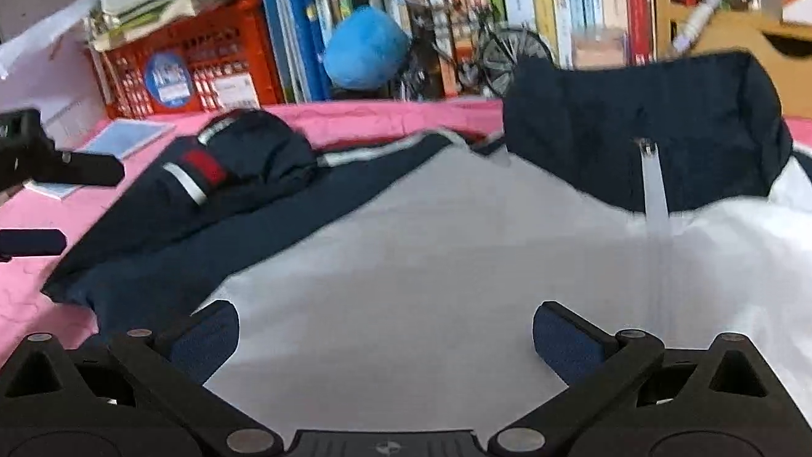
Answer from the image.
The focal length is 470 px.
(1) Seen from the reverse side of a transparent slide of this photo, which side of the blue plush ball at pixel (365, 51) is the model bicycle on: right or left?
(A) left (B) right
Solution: A
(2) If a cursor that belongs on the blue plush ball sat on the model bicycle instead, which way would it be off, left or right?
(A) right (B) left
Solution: A
